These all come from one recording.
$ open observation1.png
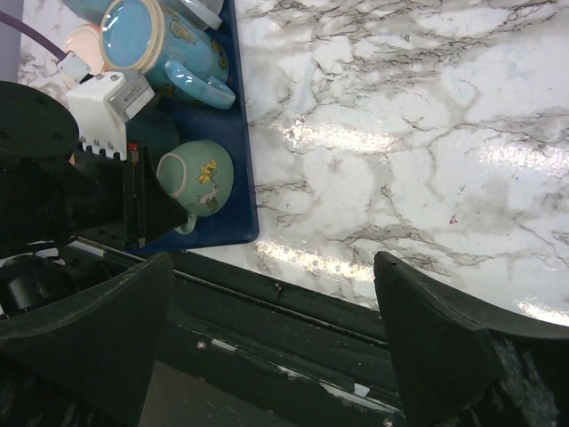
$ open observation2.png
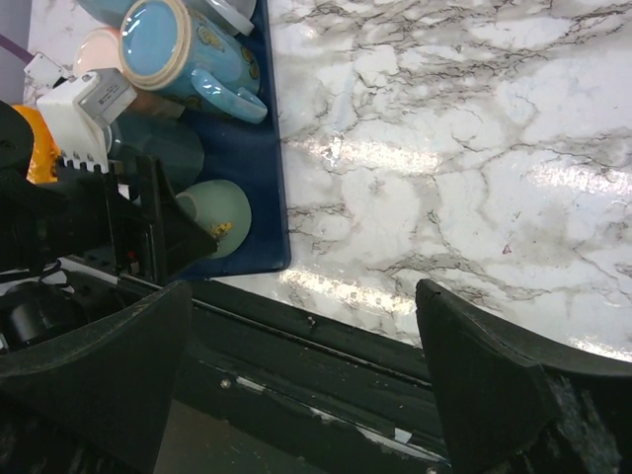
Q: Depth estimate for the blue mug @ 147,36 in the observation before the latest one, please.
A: Roughly 12.6 inches.
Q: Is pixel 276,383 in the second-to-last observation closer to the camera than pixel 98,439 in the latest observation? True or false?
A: False.
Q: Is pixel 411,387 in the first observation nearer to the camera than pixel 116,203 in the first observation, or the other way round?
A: Pixel 411,387 in the first observation.
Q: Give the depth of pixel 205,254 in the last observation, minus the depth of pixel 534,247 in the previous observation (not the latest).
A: 2.4 inches.
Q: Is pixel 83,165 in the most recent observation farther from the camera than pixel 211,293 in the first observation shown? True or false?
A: False.
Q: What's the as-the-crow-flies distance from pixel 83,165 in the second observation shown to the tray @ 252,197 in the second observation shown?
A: Roughly 6.8 inches.
